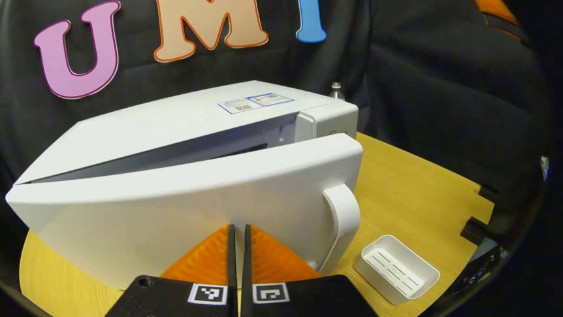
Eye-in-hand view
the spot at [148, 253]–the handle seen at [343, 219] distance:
148mm
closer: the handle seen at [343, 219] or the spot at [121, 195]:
The spot at [121, 195]
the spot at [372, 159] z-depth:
590mm
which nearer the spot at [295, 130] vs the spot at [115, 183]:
The spot at [115, 183]
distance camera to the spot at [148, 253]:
119mm
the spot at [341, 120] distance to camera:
232mm
